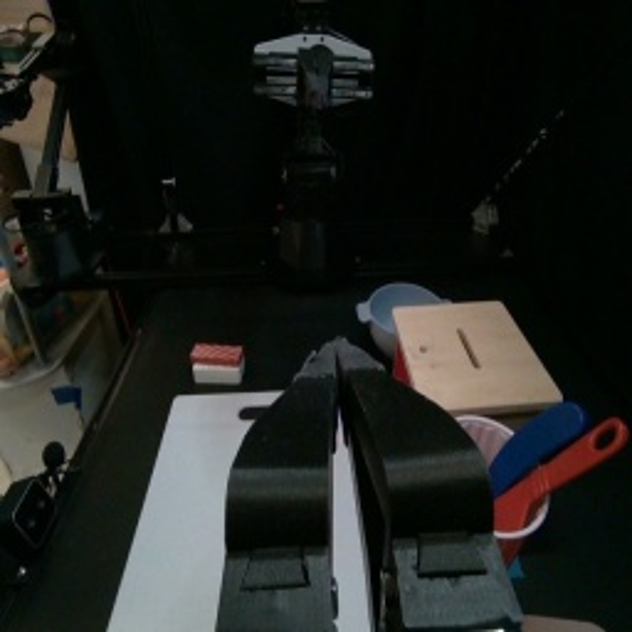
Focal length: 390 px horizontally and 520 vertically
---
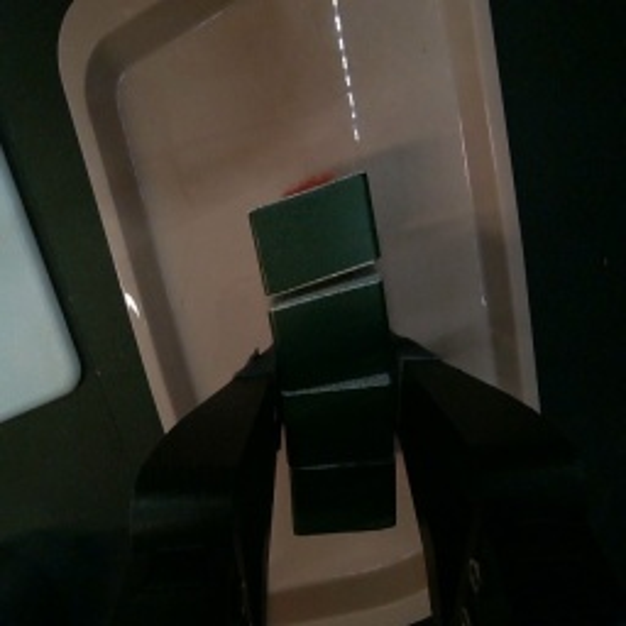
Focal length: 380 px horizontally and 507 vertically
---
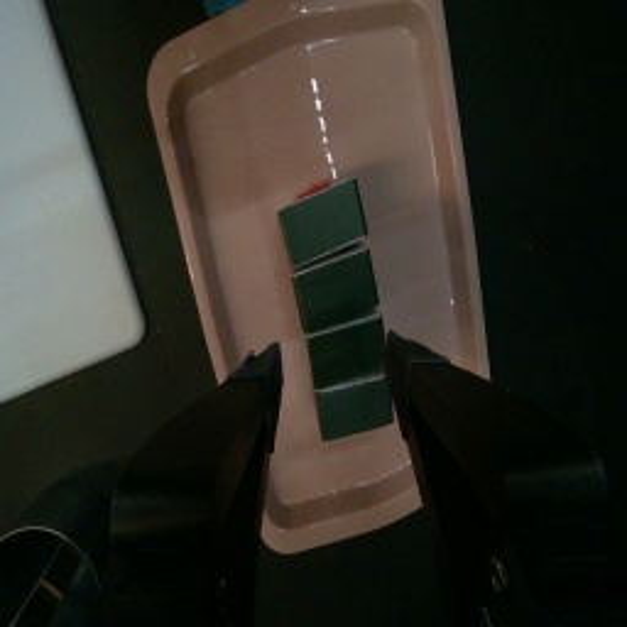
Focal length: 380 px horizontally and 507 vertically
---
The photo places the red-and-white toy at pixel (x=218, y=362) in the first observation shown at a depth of 576 mm.
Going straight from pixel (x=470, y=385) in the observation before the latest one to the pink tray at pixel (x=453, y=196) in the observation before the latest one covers 79 mm.
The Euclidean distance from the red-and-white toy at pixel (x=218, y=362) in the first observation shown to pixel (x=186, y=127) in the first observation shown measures 458 mm.
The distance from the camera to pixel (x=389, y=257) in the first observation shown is 858 mm.
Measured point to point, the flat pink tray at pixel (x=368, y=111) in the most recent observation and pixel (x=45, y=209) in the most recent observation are 172 mm apart.
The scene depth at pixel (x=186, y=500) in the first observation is 444 mm.
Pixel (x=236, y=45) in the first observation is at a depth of 784 mm.
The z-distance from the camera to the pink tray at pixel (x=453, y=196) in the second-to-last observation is 156 mm.
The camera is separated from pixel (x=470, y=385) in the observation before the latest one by 98 mm.
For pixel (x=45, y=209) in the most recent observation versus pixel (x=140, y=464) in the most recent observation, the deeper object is pixel (x=45, y=209) in the most recent observation.
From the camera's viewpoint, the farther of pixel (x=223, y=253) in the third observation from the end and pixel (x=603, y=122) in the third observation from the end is pixel (x=223, y=253) in the third observation from the end.
